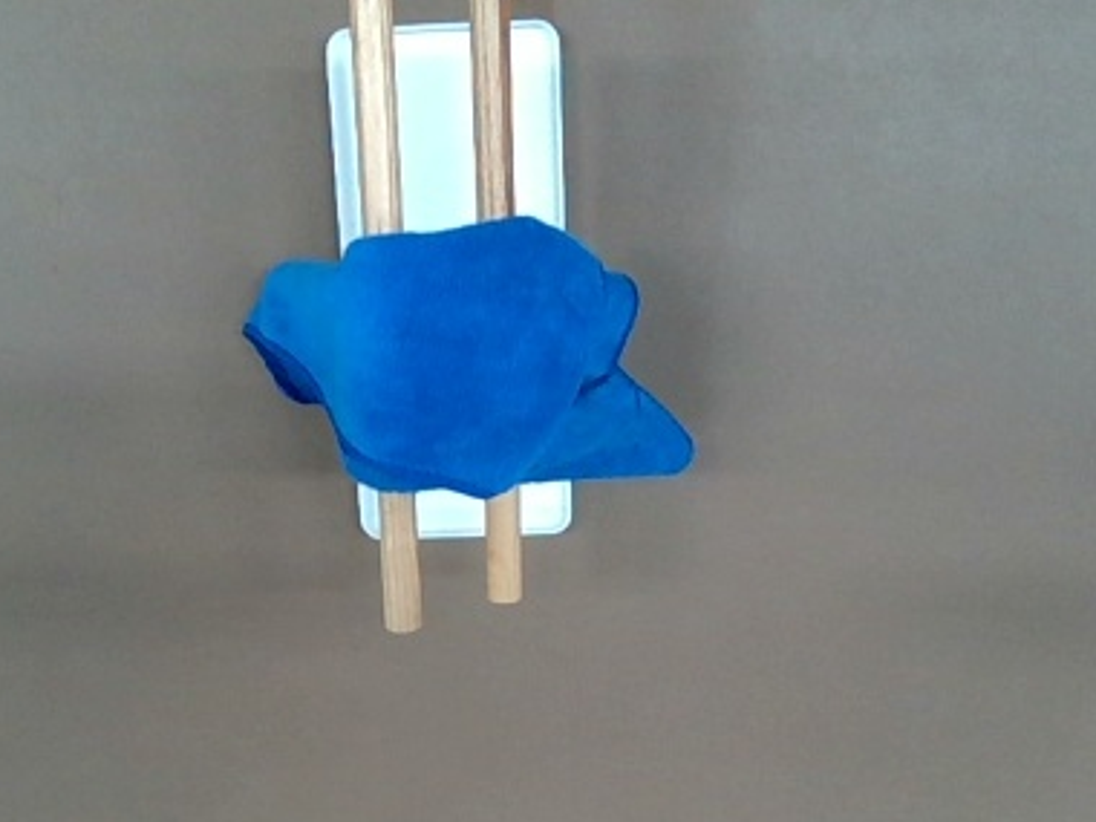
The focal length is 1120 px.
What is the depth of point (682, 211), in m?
0.53
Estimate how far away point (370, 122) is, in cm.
39.3
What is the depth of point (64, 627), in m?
0.59
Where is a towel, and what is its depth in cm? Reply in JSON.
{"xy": [457, 353], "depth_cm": 41.2}
